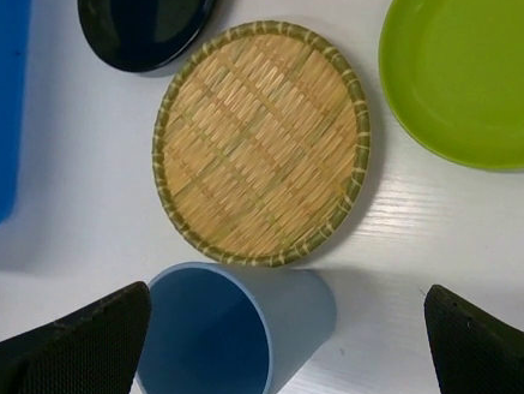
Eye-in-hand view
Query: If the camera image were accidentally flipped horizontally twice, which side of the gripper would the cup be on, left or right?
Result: left
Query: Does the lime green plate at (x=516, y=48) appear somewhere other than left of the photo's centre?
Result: yes
